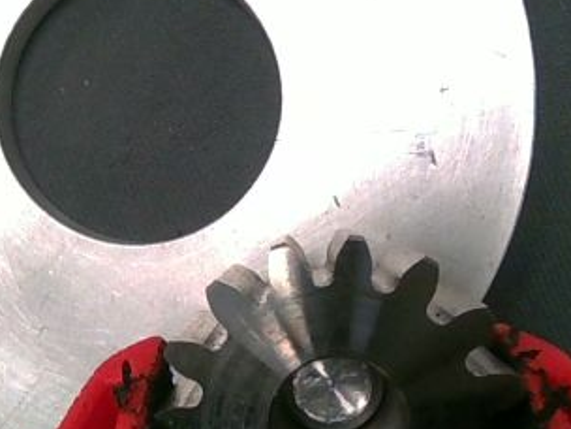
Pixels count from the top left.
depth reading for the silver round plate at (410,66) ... 12.9 centimeters.
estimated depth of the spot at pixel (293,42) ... 12.9 centimeters.
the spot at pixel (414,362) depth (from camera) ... 8.2 centimeters.
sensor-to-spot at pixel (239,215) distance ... 12.9 centimeters.
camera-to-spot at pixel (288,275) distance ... 8.4 centimeters.
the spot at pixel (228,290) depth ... 8.4 centimeters.
